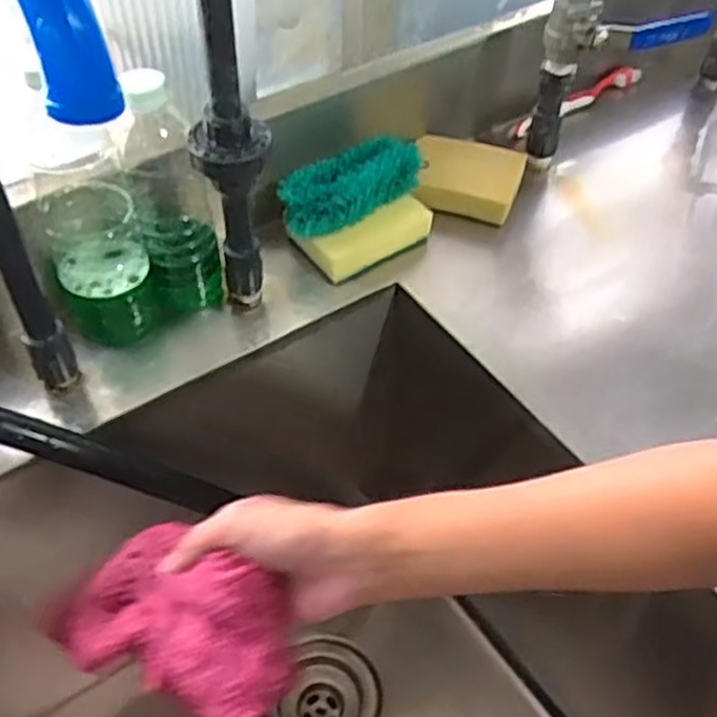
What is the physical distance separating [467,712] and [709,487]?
1.514 feet

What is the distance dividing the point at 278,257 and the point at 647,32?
0.34 metres

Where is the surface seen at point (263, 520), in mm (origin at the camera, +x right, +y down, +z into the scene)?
(-52, 88, 424)

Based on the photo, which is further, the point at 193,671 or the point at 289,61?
the point at 289,61

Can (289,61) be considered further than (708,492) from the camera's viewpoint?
Yes

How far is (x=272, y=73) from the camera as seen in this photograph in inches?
29.38

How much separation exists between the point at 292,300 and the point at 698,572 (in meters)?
0.36

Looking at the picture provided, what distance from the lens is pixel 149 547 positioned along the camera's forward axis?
46.8 centimetres

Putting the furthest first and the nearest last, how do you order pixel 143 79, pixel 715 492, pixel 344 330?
pixel 344 330, pixel 143 79, pixel 715 492

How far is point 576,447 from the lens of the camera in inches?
20.87

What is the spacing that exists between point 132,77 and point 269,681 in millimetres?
366

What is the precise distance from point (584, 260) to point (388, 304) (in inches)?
6.80

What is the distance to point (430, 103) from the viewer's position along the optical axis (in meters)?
0.70

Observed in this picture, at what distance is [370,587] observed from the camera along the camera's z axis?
1.378 feet

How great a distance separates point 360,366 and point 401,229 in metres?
0.12

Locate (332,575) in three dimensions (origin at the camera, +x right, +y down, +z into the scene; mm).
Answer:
(-14, 117, 420)

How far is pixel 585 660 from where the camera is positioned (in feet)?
2.34

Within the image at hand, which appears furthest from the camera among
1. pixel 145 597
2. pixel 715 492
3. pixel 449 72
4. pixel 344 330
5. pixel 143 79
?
pixel 449 72

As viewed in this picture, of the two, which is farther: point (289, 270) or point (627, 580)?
point (289, 270)

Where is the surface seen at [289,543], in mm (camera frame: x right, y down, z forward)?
(-37, 100, 421)

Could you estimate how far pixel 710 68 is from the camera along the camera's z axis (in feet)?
2.66

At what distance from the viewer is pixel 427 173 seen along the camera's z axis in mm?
664

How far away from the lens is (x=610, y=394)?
560 mm
